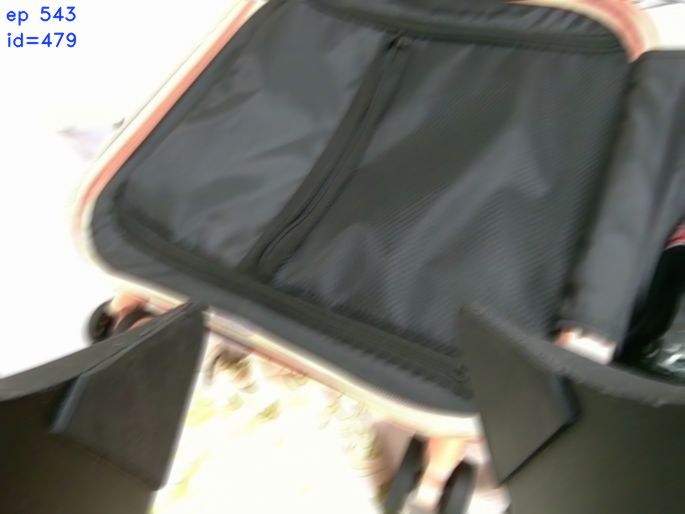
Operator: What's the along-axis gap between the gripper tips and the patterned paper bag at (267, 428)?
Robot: 21 mm.
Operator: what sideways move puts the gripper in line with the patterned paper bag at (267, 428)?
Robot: Left by 54 mm.
